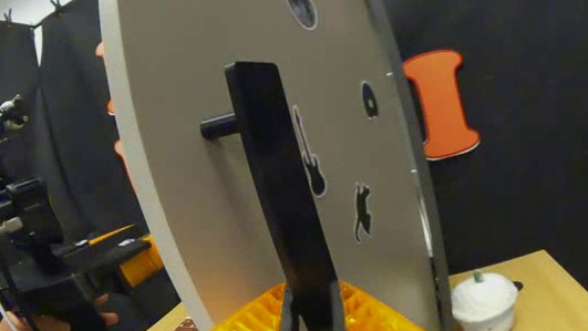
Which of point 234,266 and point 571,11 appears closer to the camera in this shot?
point 234,266

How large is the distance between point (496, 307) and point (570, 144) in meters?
0.44

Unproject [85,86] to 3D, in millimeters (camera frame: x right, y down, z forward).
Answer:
(-611, -239, 881)

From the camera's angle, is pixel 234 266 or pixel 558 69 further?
pixel 558 69

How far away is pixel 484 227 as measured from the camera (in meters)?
0.68

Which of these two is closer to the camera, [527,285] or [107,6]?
[107,6]

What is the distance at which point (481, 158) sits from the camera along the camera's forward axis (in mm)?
646

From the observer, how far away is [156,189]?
0.12 metres

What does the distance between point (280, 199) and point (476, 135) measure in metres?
0.64

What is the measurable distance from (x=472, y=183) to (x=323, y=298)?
64.3 cm

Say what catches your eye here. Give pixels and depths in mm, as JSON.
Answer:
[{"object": "dark bar handle", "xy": [281, 193], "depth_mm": 115}]

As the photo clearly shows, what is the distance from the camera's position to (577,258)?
632mm

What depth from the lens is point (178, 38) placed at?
127 mm

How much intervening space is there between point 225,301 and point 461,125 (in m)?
0.64

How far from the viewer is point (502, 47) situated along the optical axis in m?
0.58

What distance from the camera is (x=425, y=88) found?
0.64m

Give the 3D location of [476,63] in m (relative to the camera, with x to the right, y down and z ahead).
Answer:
(0.360, -0.219, 0.602)

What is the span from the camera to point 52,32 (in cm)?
88.5
